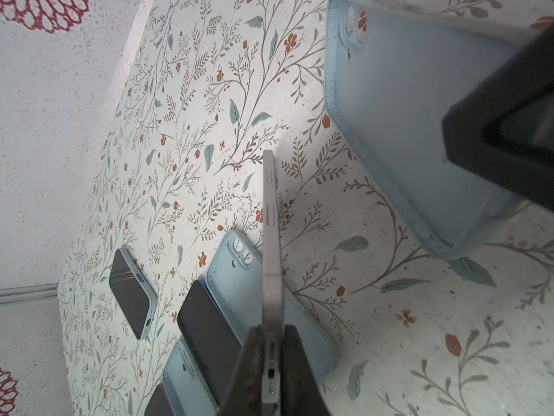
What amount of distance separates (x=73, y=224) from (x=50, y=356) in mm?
332

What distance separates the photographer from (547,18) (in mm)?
128

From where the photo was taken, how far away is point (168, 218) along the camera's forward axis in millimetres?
339

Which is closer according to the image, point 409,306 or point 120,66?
point 409,306

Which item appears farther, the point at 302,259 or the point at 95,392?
the point at 95,392

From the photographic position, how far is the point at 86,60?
1.529 ft

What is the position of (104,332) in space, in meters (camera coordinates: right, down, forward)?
(-0.335, 0.226, 0.445)

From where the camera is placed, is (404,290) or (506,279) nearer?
(506,279)

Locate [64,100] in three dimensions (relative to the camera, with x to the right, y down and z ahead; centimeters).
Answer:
(-45.2, -21.3, 48.1)

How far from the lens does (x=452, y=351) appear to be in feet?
0.46

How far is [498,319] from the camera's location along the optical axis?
13.0cm

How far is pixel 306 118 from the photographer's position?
21.4 centimetres

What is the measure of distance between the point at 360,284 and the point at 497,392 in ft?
0.27

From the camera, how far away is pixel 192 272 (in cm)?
29.6

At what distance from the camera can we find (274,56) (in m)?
0.24

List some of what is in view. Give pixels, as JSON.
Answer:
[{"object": "phone", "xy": [271, 231]}]

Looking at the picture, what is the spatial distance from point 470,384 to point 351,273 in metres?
0.08

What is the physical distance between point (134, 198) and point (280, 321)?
0.43 meters
